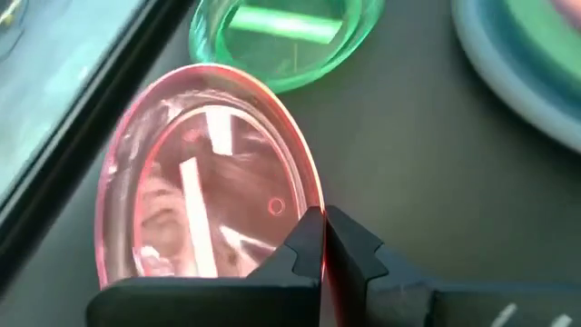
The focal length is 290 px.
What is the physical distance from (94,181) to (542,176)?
12.15 inches

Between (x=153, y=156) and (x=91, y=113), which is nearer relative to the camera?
(x=153, y=156)

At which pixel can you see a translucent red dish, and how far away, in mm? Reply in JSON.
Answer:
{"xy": [196, 209], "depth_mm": 133}

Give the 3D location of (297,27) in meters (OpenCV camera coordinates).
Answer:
(0.003, -0.113, 0.239)

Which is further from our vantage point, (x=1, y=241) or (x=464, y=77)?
(x=1, y=241)

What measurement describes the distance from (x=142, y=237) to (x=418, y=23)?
22.6 centimetres

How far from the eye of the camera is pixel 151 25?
275 millimetres

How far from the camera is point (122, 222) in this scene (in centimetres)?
13.9

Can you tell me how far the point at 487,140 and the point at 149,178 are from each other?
18.8cm

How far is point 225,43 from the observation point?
25.4 cm

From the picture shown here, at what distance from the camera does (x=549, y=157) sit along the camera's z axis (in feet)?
0.529

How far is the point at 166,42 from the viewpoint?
10.84 inches

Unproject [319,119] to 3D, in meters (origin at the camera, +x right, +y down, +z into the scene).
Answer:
(0.018, -0.033, 0.205)

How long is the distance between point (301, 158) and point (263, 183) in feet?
0.068

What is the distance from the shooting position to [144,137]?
143 mm

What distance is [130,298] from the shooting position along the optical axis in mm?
35

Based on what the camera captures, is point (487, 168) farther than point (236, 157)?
Yes

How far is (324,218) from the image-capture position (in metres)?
0.093
